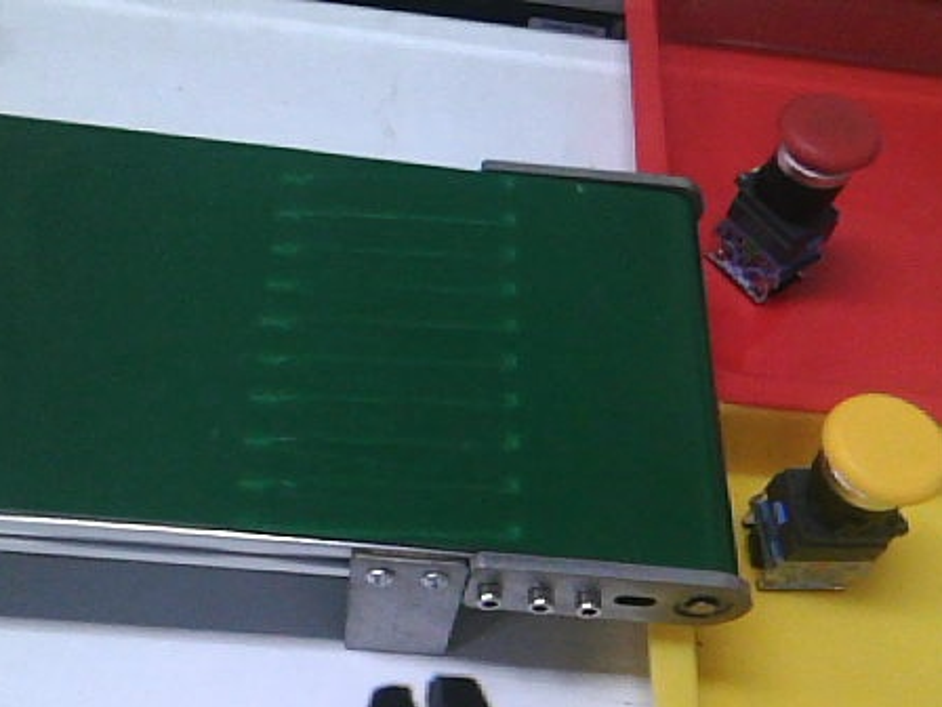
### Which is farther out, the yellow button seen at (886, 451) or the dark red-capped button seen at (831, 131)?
the dark red-capped button

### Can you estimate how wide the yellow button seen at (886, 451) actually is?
0.037 m

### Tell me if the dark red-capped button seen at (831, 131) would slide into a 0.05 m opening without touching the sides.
yes

